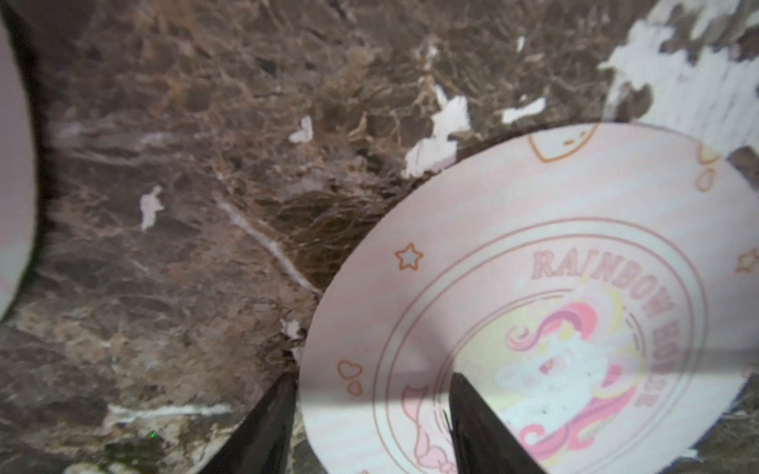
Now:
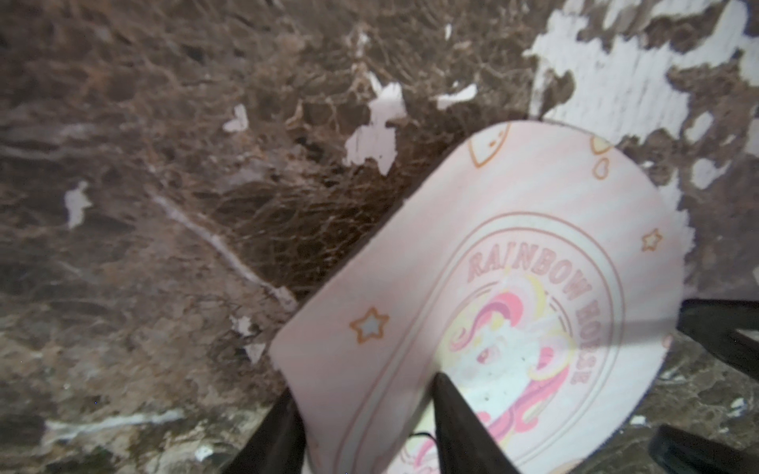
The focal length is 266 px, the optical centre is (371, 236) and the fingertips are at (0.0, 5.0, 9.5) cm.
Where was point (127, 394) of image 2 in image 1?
[181, 386]
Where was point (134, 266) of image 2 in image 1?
[197, 267]
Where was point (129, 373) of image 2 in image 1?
[184, 366]
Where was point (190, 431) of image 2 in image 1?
[235, 425]
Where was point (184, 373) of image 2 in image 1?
[234, 370]
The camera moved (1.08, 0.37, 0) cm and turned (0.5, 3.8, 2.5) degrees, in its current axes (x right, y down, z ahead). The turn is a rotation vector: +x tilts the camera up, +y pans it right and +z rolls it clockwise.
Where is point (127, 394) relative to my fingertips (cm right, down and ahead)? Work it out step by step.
Same point in image 1: (181, 386)
Lens distortion: small
Corrected for the turn = (181, 386) rotated by (-0.5, -3.8, -2.5) degrees = (159, 406)
Shift in x = 159 − 127 = 32 px
Pixels from centre = 159 − 371 = -212 px
Depth = (focal length × move right − pixels from centre × move ahead) / shift = (266 × 1.08 − (-212) × 0) / 32 = (287.28 − 0) / 32 = 287.28 / 32 = 9.0 cm
Right of the camera ≈ -8.3 cm
Down from the camera ≈ 5.0 cm
From the fingertips = (right, down, depth) − fingertips = (-8.3, 5.0, 9.0) − (0.0, 5.0, 9.5) = (-8.3, 0.0, -0.5) cm
Is that point where the fingertips would close? no
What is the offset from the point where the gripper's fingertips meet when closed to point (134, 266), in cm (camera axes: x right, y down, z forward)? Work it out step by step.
Same point in image 1: (197, 267)
Lens distortion: small
Corrected for the turn = (197, 267) rotated by (-0.5, -3.8, -2.5) degrees = (172, 279)
Shift in x = 172 − 134 = 38 px
Pixels from centre = 172 − 371 = -199 px
Depth = (focal length × move right − pixels from centre × move ahead) / shift = (266 × 1.08 − (-199) × 0) / 38 = (287.28 − 0) / 38 = 287.28 / 38 = 7.6 cm
Right of the camera = (x − centre x) × depth / focal length = (134 − 371) × 7.6 / 266 = -6.8 cm
Down from the camera = (y − centre y) × depth / focal length = (266 − 236) × 7.6 / 266 = 0.9 cm
From the fingertips = (right, down, depth) − fingertips = (-6.8, 0.9, 7.6) − (0.0, 5.0, 9.5) = (-6.8, -4.1, -1.9) cm
Is that point where the fingertips would close? no
